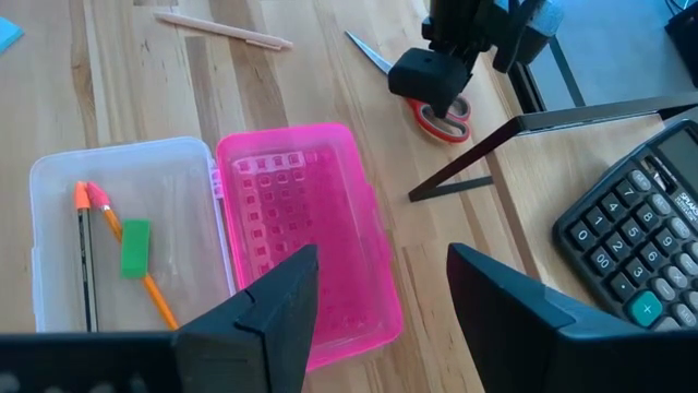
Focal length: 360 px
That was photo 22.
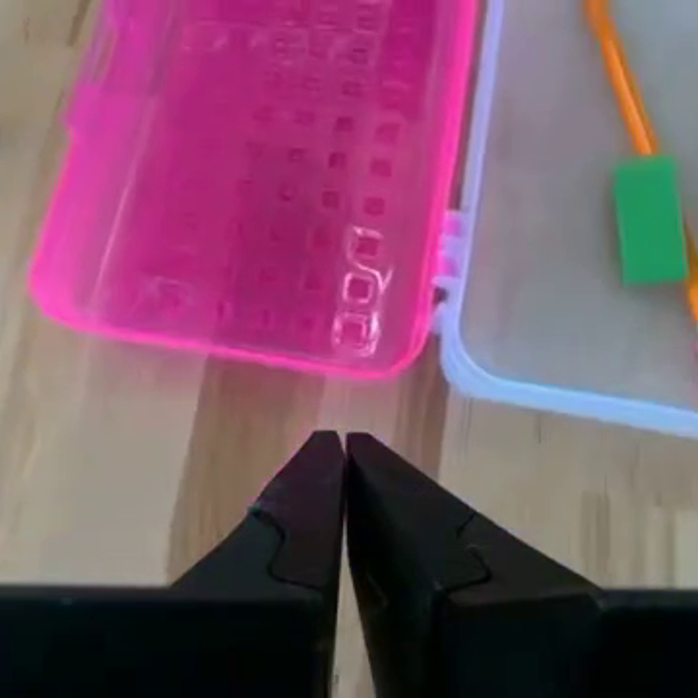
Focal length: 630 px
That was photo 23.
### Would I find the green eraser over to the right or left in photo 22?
left

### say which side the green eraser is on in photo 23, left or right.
right

